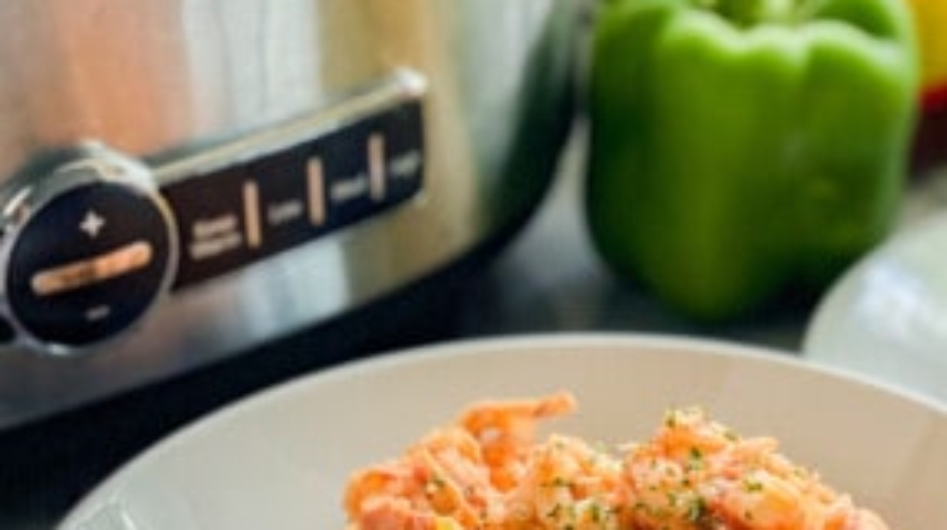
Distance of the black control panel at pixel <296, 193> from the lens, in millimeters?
917 mm.
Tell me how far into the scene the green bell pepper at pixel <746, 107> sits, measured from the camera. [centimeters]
102.2 cm.
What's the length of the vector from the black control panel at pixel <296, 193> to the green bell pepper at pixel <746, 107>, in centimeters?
15.4 cm.
